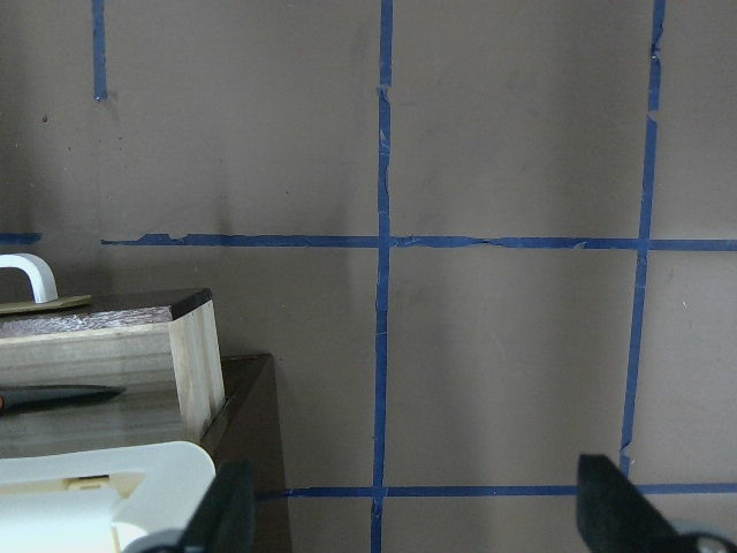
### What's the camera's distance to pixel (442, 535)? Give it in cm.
52 cm

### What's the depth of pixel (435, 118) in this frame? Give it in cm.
47 cm

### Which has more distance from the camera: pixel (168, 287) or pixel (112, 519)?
pixel (168, 287)

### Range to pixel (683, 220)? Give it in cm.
49 cm

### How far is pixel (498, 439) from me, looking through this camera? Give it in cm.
51 cm

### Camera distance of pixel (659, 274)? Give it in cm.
49 cm

